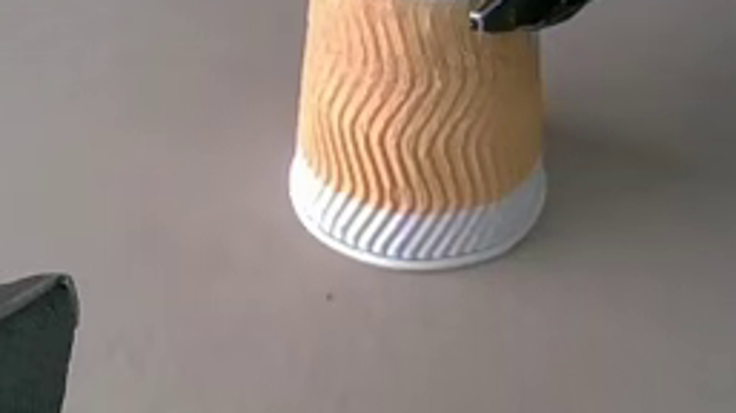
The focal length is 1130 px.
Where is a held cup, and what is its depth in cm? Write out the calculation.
Location: (422, 81)
Edges: (302, 67), (539, 67)
Size in the image = 539 - 302 = 237 px
Real size ~ 5.9 cm
Distance from the camera = focal length * real size / size in the image = 1130 * 5.9 / 237 = 28.1 cm
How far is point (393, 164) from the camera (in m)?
0.281
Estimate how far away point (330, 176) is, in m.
0.293
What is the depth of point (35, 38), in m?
0.369
